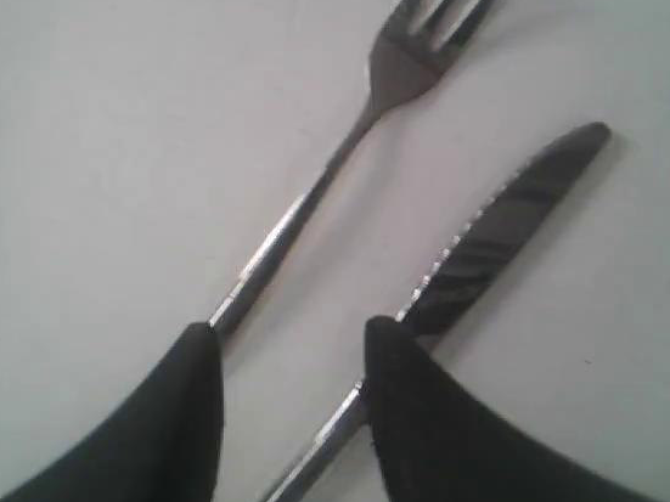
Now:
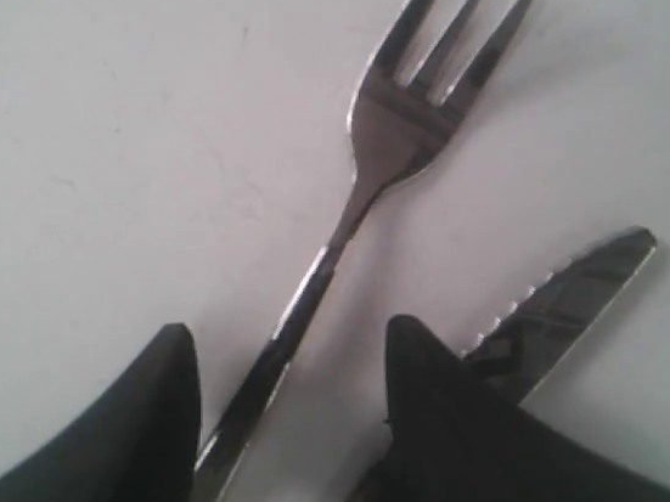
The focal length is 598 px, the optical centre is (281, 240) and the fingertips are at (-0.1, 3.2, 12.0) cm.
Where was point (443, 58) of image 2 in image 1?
[441, 16]
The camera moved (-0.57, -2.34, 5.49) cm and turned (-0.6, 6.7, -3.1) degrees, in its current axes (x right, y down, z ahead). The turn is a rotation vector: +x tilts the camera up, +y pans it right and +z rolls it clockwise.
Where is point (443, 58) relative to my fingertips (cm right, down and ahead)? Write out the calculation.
In image 1: (441, 16)
Lens distortion: small
Without the rotation = (441, 16) rotated by (0.6, -6.7, 3.1) degrees = (380, 21)
Shift in x = 380 - 443 = -63 px
Pixels from centre = 380 - 281 = 99 px
Depth = (focal length × move right - pixels from centre × move ahead) / shift = (598 × (-0.57) - 99 × 5.49) / (-63) = (-340.86 - 543.51) / (-63) = -884.37 / (-63) = 14.0 cm
Right of the camera = (x - centre x) × depth / focal length = (443 - 281) × 14.0 / 598 = 3.8 cm
Down from the camera = (y - centre y) × depth / focal length = (58 - 240) × 14.0 / 598 = -4.3 cm
Offset = (right, down, depth) - fingertips = (3.8, -4.3, 14.0) - (-0.1, 3.2, 12.0) = (3.9, -7.5, 2.0) cm
Would the fingertips close on that exact spot? no
